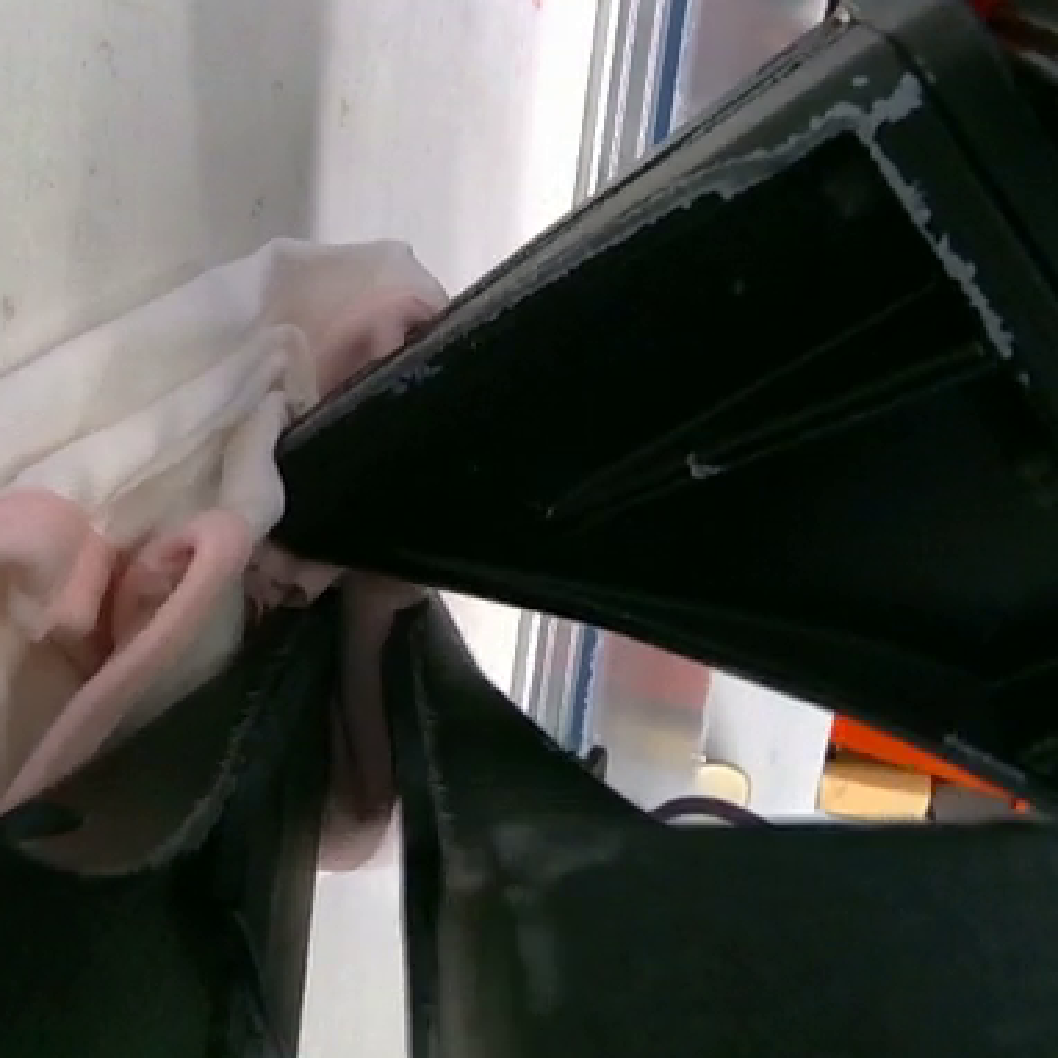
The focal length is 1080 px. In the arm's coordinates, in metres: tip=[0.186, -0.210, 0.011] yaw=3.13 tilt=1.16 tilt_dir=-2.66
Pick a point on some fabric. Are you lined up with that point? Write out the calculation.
Fabric: pixel (31, 563)
Spot straight below the gripper: (289, 577)
Gap right in the image ≈ -0.054 m
Gap up in the image ≈ 0.032 m
Image right, in the arm's axes = (cos(yaw), sin(yaw)) = (cos(3.13), sin(3.13)) = (-1.000, 0.012)
Image up, in the arm's axes = (-sin(yaw), cos(yaw)) = (-0.012, -1.000)
Move = gap right * image right + gap up * image up = -0.054 * (-1.000, 0.012) + 0.032 * (-0.012, -1.000) = (0.054, -0.033) m
New position = tip + move = (0.186, -0.210) + (0.054, -0.033) = (0.240, -0.243) m
Length of the move = sqrt(0.054^2 + (-0.033)^2) = 0.063 m
Lined up (within 0.02 m)? 0.063 >= 0.02, so no
